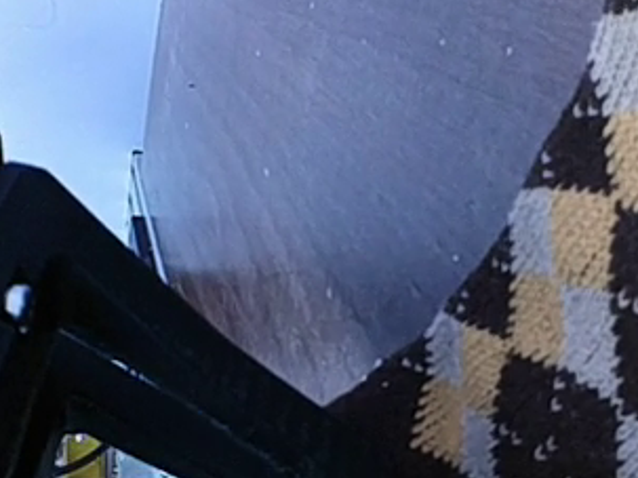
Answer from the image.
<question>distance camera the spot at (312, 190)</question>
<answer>19.3 centimetres</answer>
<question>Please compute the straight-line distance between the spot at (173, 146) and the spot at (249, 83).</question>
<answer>17.5 centimetres</answer>
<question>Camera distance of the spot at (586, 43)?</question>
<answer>9.2 centimetres</answer>
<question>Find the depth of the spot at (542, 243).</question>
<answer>8.9 centimetres</answer>
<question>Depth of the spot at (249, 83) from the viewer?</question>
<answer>26.2 centimetres</answer>
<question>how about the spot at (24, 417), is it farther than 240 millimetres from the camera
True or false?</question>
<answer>False</answer>
